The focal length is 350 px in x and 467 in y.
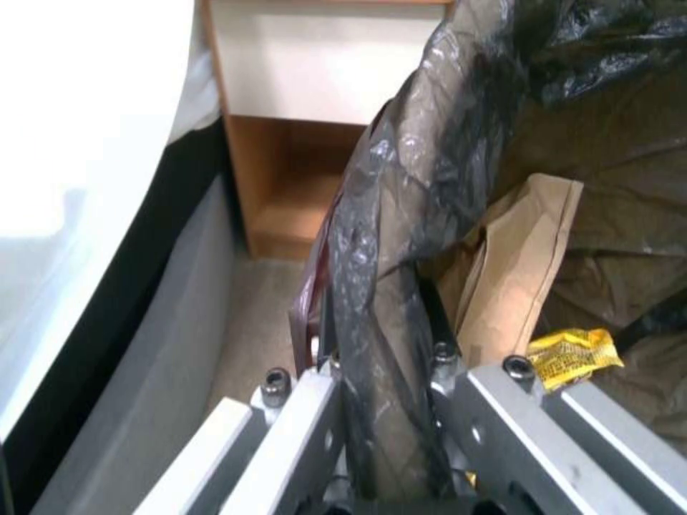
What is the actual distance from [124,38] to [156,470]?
0.401m

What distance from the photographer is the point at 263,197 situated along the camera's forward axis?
0.814 meters

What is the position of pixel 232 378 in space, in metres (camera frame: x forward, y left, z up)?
(0.655, 0.206, -0.164)

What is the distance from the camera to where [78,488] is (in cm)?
36.3

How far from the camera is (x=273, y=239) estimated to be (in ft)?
2.608

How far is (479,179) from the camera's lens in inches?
4.80

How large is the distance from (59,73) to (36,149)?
46 mm

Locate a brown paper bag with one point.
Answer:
(515,265)

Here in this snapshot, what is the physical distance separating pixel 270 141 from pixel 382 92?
0.367 metres

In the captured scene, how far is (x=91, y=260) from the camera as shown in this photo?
0.280 metres

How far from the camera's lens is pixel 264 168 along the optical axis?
0.801 metres

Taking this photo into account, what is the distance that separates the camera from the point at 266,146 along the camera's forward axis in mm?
796

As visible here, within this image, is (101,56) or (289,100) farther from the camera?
(289,100)

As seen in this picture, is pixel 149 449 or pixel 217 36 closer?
pixel 149 449

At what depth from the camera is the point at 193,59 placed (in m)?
0.515

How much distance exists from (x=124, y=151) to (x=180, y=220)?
0.268 m

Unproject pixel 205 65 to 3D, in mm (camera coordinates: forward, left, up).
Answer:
(540, 213, 226)

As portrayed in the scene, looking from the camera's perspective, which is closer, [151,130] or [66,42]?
[66,42]
